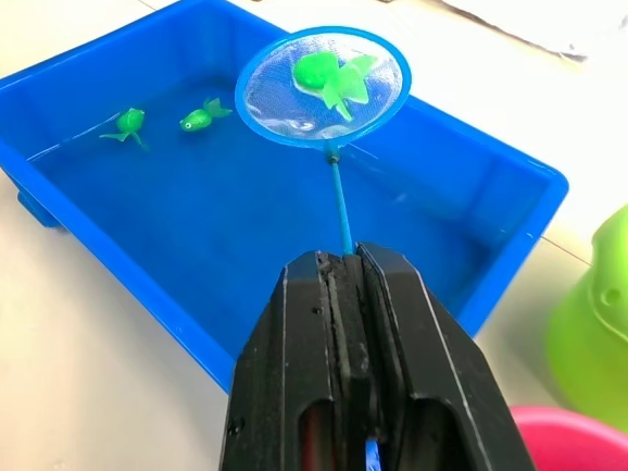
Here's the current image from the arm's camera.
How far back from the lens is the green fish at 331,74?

The green fish at 331,74 appears at a camera distance of 0.183 m.

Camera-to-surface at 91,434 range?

In this image, the depth of the surface at 91,434 is roughly 0.211 m.

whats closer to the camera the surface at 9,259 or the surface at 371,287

Weighing the surface at 9,259 against the surface at 371,287 for camera distance, the nearer is the surface at 371,287.

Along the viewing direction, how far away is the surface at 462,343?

The picture puts the surface at 462,343 at a depth of 0.063 m.

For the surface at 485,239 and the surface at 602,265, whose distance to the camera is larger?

Between the surface at 485,239 and the surface at 602,265, the more distant from the lens is the surface at 485,239.

